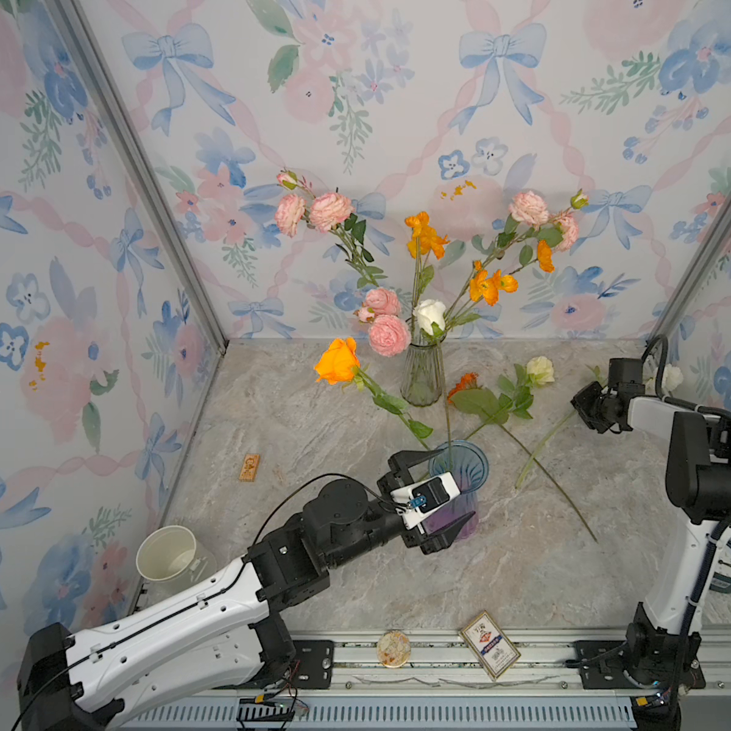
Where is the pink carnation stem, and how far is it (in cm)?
(388, 335), 77.6 cm
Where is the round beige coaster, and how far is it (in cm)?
(393, 648), 77.5 cm
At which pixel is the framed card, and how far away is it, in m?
(487, 640), 0.768 m
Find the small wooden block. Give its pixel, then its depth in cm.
(251, 468), 97.9 cm
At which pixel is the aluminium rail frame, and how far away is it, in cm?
(559, 680), 74.6 cm
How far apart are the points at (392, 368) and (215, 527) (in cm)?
54.2
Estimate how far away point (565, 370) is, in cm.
117.8
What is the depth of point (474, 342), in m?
1.24
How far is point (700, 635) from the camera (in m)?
0.65
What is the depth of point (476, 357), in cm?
120.7
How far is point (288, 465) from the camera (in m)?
1.00
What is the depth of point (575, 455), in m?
1.02
